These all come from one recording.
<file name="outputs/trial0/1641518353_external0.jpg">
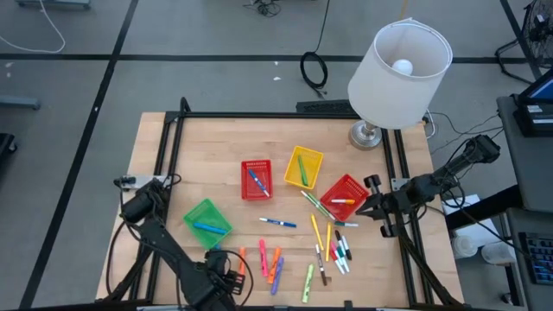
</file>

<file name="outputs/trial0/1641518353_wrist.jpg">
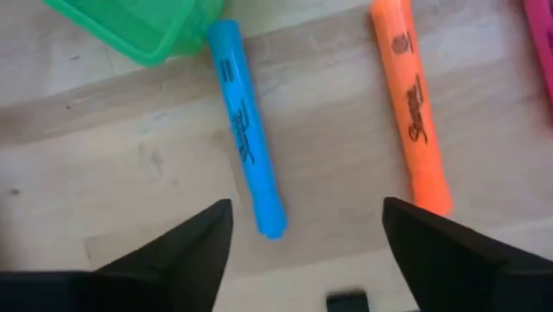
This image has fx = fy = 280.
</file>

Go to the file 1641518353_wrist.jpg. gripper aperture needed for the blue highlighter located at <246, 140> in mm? 18 millimeters
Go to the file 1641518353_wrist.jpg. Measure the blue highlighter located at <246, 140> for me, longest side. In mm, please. 124 millimeters
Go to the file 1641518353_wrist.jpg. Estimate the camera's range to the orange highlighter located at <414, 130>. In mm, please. 147 millimeters
